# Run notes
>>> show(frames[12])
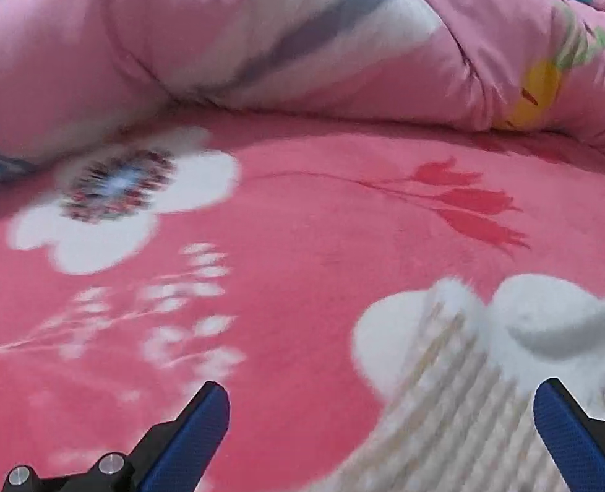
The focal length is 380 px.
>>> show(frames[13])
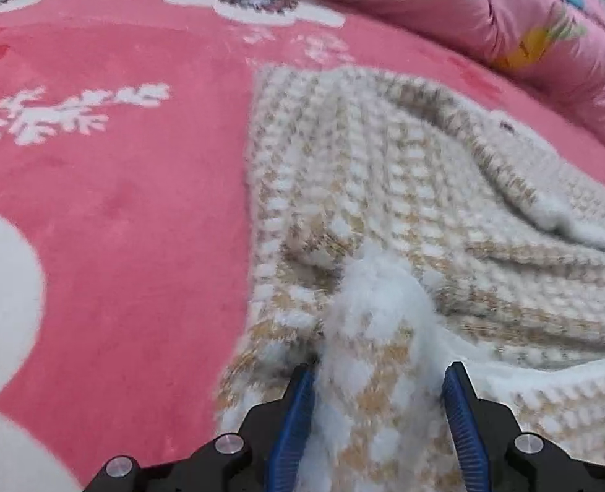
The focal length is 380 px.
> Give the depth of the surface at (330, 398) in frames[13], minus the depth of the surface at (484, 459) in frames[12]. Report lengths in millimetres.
-30 mm
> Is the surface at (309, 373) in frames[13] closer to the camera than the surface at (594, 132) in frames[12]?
yes
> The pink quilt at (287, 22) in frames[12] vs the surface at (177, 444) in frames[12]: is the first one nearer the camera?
no
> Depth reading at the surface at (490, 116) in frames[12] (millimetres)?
385 mm
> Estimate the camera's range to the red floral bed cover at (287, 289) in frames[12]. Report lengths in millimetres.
249 mm
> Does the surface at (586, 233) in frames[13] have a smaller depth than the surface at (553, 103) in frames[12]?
yes
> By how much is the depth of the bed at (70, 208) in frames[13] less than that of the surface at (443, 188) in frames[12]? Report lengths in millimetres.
188 mm
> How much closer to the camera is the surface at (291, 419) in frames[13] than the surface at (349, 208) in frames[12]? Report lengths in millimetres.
220 mm
